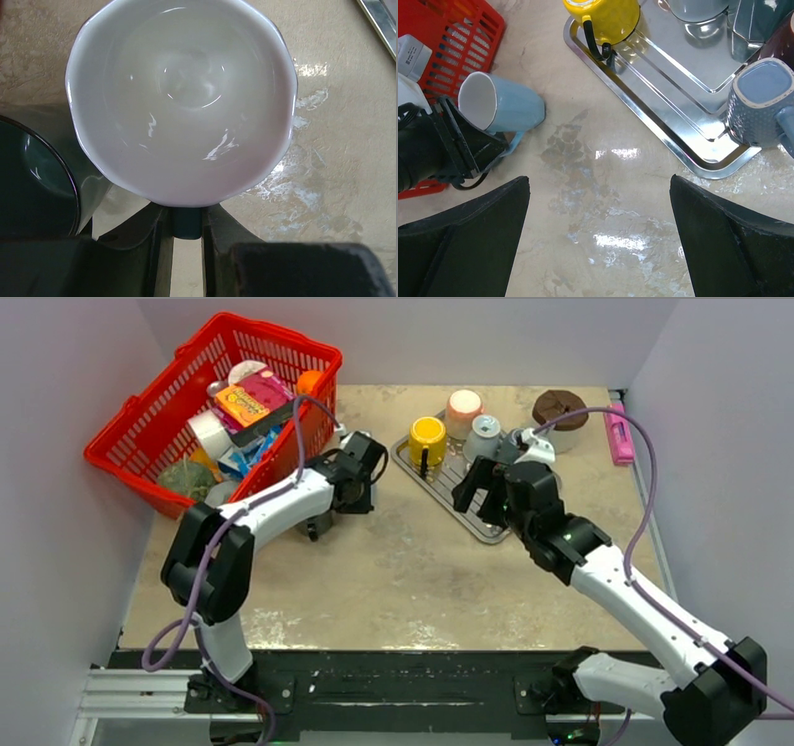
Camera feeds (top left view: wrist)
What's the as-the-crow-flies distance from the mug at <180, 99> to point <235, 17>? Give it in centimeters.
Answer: About 4.1 centimeters.
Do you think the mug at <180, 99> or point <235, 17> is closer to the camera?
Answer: Point <235, 17>.
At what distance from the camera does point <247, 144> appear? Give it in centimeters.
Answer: About 10.3 centimeters.
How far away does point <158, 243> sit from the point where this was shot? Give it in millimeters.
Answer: About 73 millimeters.
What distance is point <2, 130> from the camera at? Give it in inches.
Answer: About 6.6 inches.
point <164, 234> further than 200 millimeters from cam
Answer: No.
